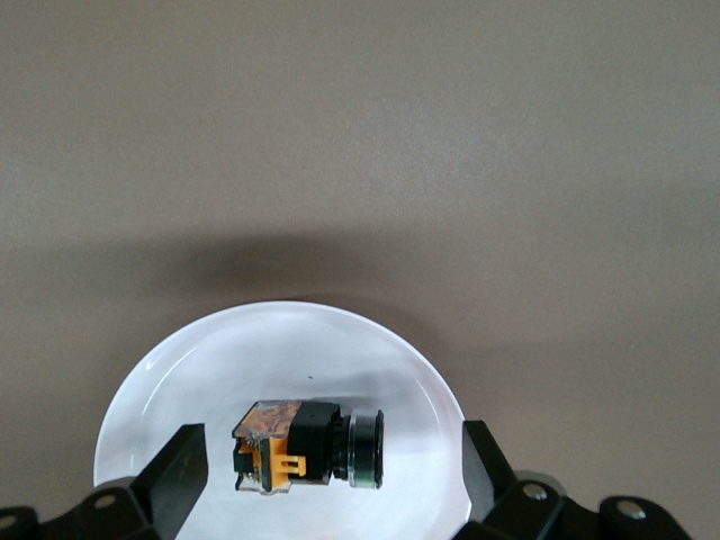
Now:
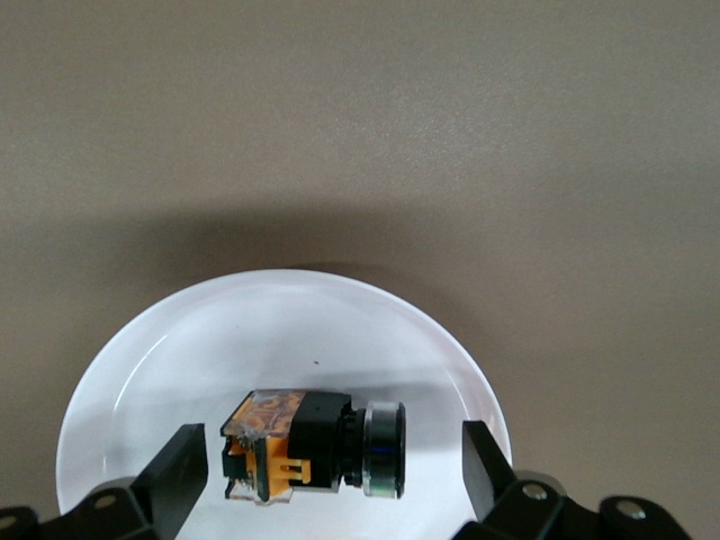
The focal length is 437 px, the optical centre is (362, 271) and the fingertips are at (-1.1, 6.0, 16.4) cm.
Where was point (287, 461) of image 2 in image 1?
[286, 458]
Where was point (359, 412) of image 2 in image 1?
[345, 418]
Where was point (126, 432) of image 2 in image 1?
[151, 436]
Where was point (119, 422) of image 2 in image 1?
[146, 427]
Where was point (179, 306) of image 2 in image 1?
[195, 331]
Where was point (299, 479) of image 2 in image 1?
[296, 473]
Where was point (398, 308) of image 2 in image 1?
[380, 333]
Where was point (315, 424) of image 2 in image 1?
[309, 428]
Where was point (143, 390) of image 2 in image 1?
[165, 402]
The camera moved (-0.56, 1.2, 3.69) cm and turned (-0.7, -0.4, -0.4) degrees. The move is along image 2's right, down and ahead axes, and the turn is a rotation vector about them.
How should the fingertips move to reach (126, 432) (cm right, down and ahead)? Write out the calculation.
Same point in image 1: (151, 436)
Lens distortion: small
Corrected for the turn = (151, 436) rotated by (0.7, 0.4, 0.4) degrees = (155, 428)
Shift in x = 155 - 126 = 29 px
Pixels from centre = 155 - 362 = -207 px
Depth = (focal length * move right - pixels from centre * move ahead) / shift = (437 * (-0.56) - (-207) * 3.69) / 29 = (-244.72 - (-763.83)) / 29 = 519.11 / 29 = 17.9 cm
Right of the camera ≈ -9.8 cm
Down from the camera ≈ 6.7 cm
Offset = (right, down, depth) - fingertips = (-9.8, 6.7, 17.9) - (-1.1, 6.0, 16.4) = (-8.7, 0.7, 1.5) cm
Would closing now pinch that exact spot? no
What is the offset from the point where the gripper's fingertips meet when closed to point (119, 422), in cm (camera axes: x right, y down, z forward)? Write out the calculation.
Same point in image 1: (146, 427)
Lens distortion: small
Corrected for the turn = (146, 427) rotated by (0.7, 0.4, 0.4) degrees = (150, 419)
Shift in x = 150 - 119 = 31 px
Pixels from centre = 150 - 362 = -212 px
Depth = (focal length * move right - pixels from centre * move ahead) / shift = (437 * (-0.56) - (-212) * 3.69) / 31 = (-244.72 - (-782.28)) / 31 = 537.56 / 31 = 17.3 cm
Right of the camera = (x - centre x) * depth / focal length = (119 - 362) * 17.3 / 437 = -9.6 cm
Down from the camera = (y - centre y) * depth / focal length = (422 - 271) * 17.3 / 437 = 6.0 cm
Offset = (right, down, depth) - fingertips = (-9.6, 6.0, 17.3) - (-1.1, 6.0, 16.4) = (-8.5, 0.0, 0.9) cm
Would closing now pinch that exact spot? no
